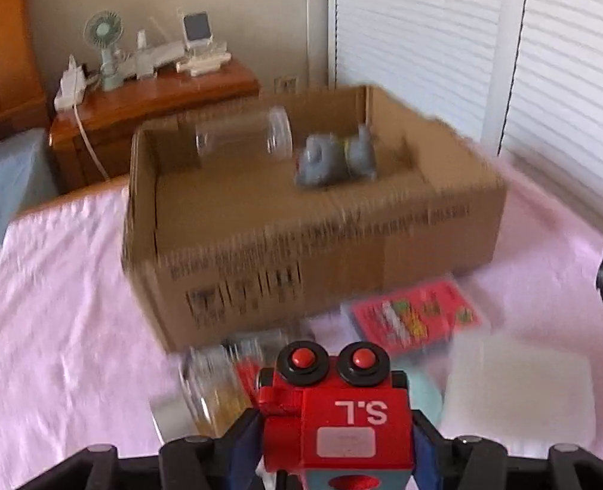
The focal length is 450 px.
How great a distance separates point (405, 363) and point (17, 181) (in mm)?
786

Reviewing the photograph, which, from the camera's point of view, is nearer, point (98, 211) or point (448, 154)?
point (448, 154)

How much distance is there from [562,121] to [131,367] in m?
0.64

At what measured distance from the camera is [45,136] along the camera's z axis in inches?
35.28

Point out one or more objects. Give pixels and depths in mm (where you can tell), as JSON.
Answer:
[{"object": "white plastic jar", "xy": [519, 396], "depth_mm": 194}, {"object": "clear jar", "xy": [245, 136]}, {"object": "red toy train block", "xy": [340, 426], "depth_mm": 126}, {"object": "open cardboard box", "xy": [316, 247], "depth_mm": 261}]

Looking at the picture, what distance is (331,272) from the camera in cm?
27.6

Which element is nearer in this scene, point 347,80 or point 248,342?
point 248,342

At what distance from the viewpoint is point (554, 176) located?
2.015ft

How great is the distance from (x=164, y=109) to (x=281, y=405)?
89.2cm

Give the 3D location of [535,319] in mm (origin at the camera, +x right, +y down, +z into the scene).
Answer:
(167, 49, 284)

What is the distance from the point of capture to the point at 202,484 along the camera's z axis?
0.247ft

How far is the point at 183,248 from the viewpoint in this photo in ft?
1.12

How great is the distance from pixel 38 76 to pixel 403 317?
105.8cm

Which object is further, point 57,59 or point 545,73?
point 57,59

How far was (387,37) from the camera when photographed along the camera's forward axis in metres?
1.02

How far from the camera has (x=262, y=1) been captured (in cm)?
120.5

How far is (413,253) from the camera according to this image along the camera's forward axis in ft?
0.95

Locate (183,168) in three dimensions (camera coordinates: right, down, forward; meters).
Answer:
(-0.124, -0.083, 0.457)
